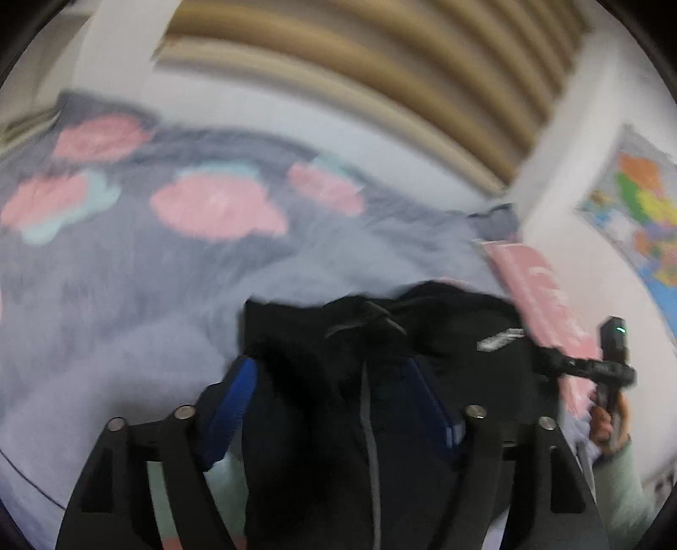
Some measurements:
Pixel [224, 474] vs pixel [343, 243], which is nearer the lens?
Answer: Pixel [224, 474].
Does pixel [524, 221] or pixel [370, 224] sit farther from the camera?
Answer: Pixel [524, 221].
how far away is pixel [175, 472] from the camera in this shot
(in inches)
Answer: Around 1.8 inches.
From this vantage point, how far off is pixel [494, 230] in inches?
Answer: Around 35.6 inches.
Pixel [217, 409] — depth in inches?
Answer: Around 2.8 inches.
